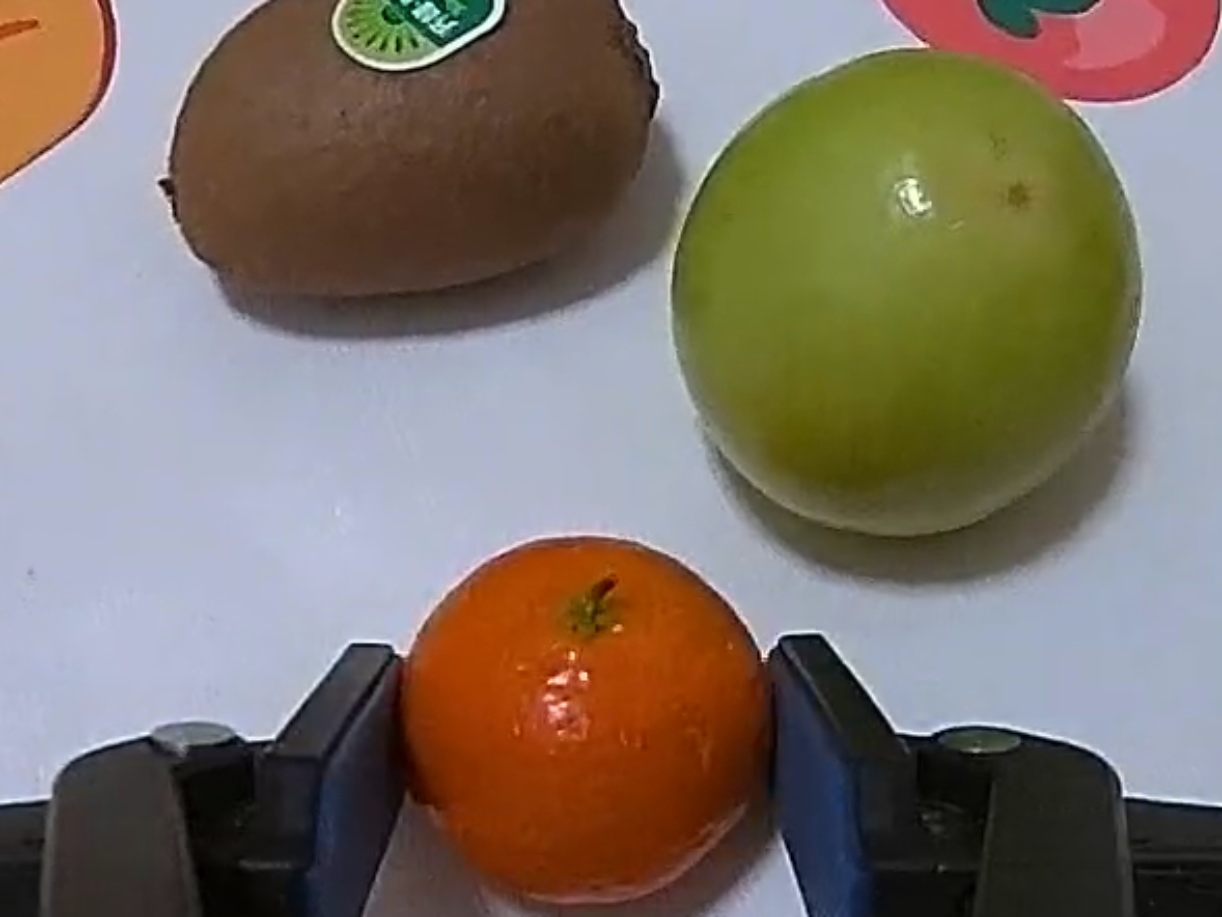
> If you edit the photo so the green apple and the brown kiwi trade places, would the brown kiwi then be on the right or left of the green apple?
right
> With y measured upward from the image's bottom edge, which of the small orange mandarin at (588, 718) or the brown kiwi comes first when sorting by y ascending?
the small orange mandarin
> With 12 o'clock as straight ahead, which is closer to the direction of the brown kiwi for a viewer at the camera looking where it looks: 9 o'clock or 3 o'clock?
9 o'clock
> To shove the green apple toward the middle of the image, which side of it do you press on, left or right?
right
> Which of the green apple or the brown kiwi survives longer if the picture is cropped downward from its top?
the green apple
